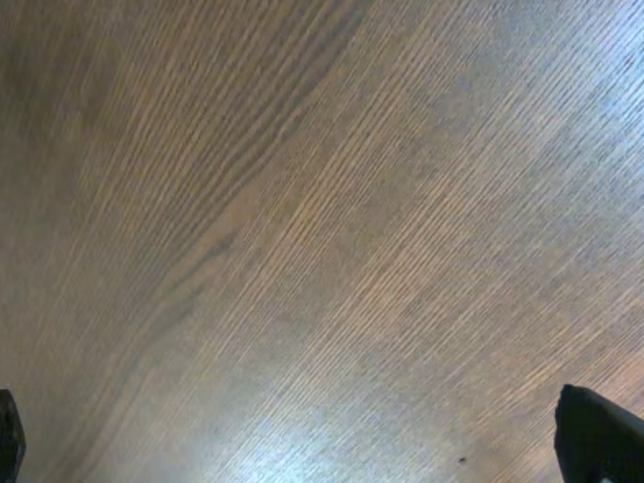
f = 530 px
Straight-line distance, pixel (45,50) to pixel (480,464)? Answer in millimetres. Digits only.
337
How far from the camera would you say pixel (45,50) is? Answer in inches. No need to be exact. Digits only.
9
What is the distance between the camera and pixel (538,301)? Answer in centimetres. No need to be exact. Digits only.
29
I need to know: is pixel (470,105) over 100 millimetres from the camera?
Yes
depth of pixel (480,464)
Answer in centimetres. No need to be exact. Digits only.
34
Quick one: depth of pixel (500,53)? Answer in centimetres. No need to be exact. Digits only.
23
